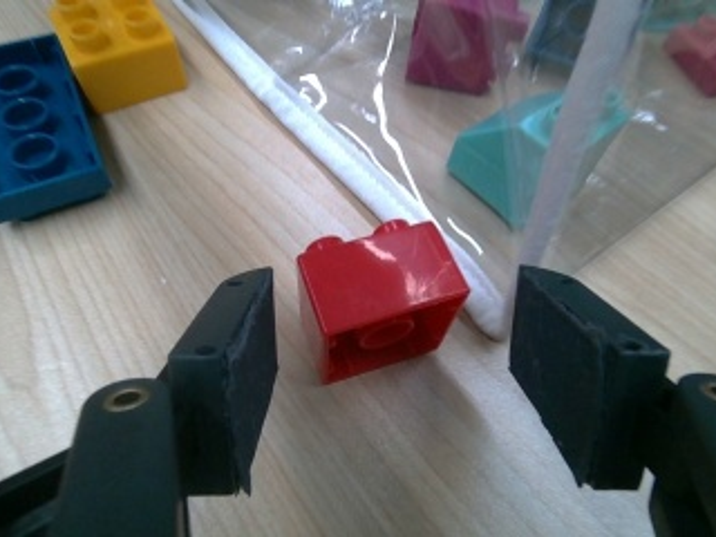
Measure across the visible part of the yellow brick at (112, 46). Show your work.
Real size ≈ 3.2 cm
Edges: (67, 61), (169, 29)
Apparent size = √((169 - 67)² + (61 - 29)²) = 107 px
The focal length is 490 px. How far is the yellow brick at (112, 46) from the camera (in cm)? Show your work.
Distance = focal length × real size / apparent size = 490 × 3.2 / 107 = 14.7 cm
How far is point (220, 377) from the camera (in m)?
0.065
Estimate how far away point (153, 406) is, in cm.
6.1
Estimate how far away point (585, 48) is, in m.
0.077
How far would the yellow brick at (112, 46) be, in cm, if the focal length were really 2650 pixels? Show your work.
Distance = focal length × real size / apparent size = 2650 × 3.2 / 107 = 79.3 cm
